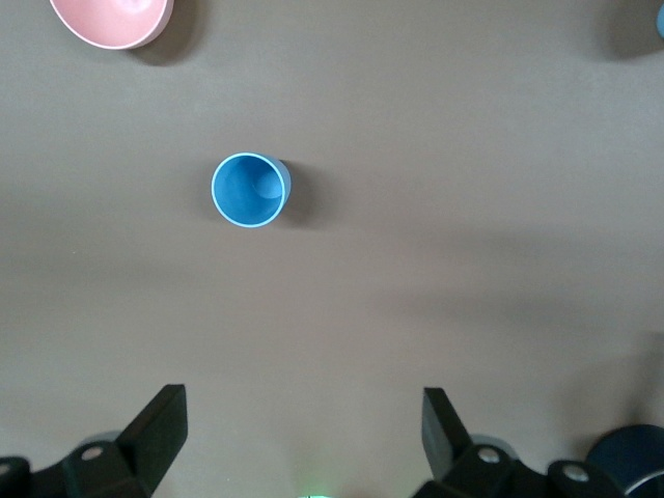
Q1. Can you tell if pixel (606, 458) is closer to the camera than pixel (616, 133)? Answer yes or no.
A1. no

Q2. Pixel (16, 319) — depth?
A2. 60.5cm or so.

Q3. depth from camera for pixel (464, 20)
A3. I'd estimate 45.3cm.

